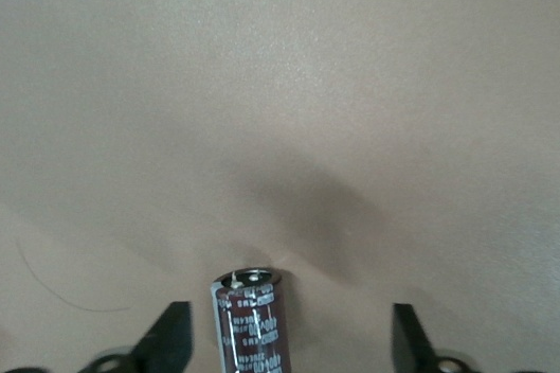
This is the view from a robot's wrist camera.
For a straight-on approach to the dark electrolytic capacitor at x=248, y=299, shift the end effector 1.7 centimetres left and 1.4 centimetres up.
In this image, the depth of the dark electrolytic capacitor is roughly 16.2 centimetres.
